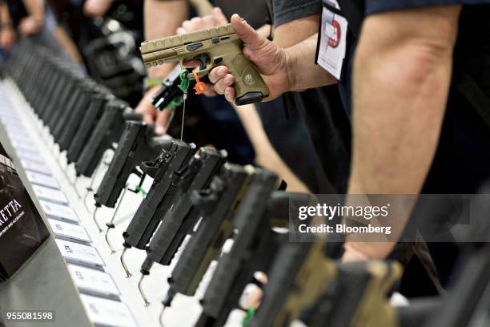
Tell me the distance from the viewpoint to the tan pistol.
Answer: 141 centimetres
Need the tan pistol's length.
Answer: 20 centimetres
